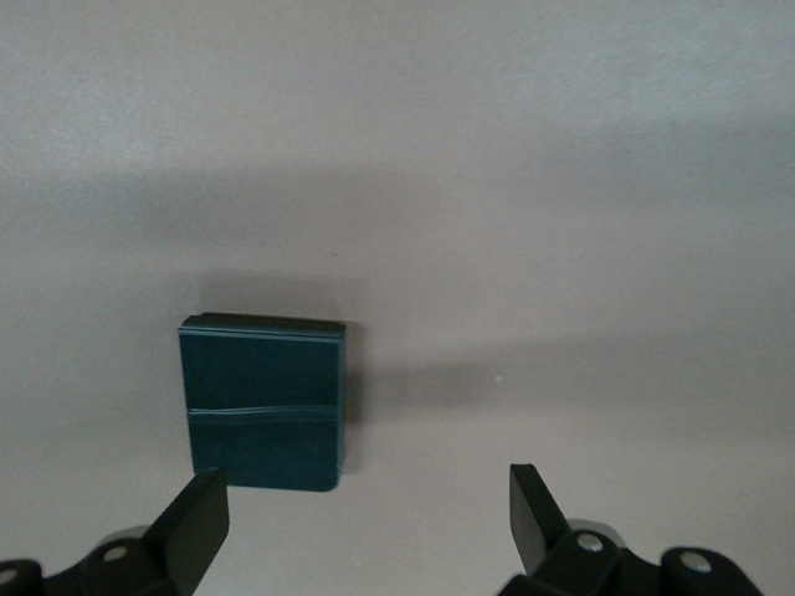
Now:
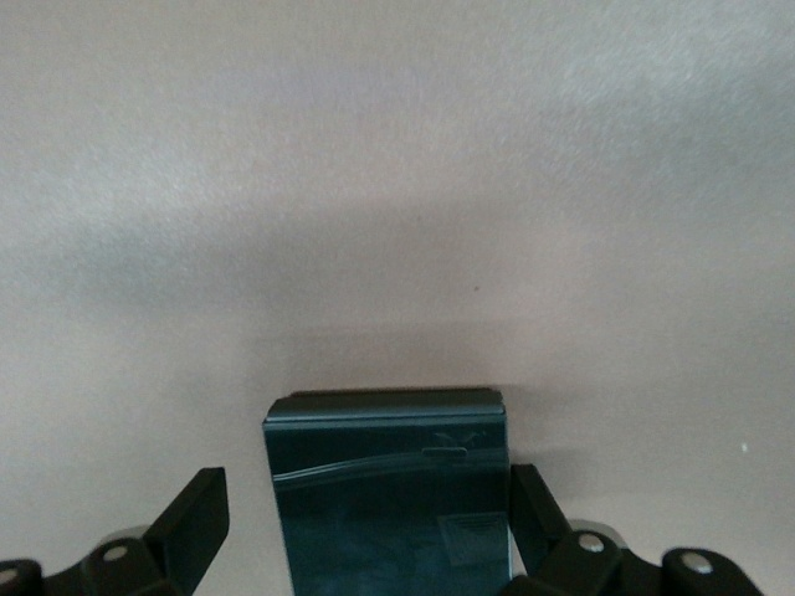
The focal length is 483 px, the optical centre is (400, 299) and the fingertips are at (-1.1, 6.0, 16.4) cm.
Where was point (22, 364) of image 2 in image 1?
out of view
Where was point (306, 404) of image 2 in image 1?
[211, 320]
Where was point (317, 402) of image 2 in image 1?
[219, 320]
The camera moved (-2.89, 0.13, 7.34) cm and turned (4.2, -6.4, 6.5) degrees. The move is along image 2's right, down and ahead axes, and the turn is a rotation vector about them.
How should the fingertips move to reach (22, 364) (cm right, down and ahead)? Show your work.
Same point in image 1: out of view, so can't triangulate
Estimated depth ~ 16.2 cm
Right of the camera = (x - centre x) * depth / focal length = (22 - 400) * 16.2 / 483 = -12.7 cm
Down from the camera = (y - centre y) * depth / focal length = (364 - 299) * 16.2 / 483 = 2.2 cm
From the fingertips = (right, down, depth) - fingertips = (-12.7, 2.2, 16.2) - (-1.1, 6.0, 16.4) = (-11.6, -3.8, -0.2) cm
Between the fingers? no
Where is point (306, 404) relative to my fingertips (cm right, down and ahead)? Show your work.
Same point in image 1: (211, 320)
Lens distortion: small
Without the rotation = (211, 320) rotated by (-4.2, 6.4, -6.5) degrees = (275, 372)
Parallax in y = 372 - 404 = -32 px
Pixels from centre = 372 - 299 = 73 px
Depth = (focal length * move down - pixels from centre * move ahead) / parallax = (483 * 0.13 - 73 * 7.34) / (-32) = (62.79 - 535.82) / (-32) = -473.03 / (-32) = 14.8 cm
Right of the camera = (x - centre x) * depth / focal length = (306 - 400) * 14.8 / 483 = -2.9 cm
Down from the camera = (y - centre y) * depth / focal length = (404 - 299) * 14.8 / 483 = 3.2 cm
From the fingertips = (right, down, depth) - fingertips = (-2.9, 3.2, 14.8) - (-1.1, 6.0, 16.4) = (-1.8, -2.8, -1.6) cm
Between the fingers? no
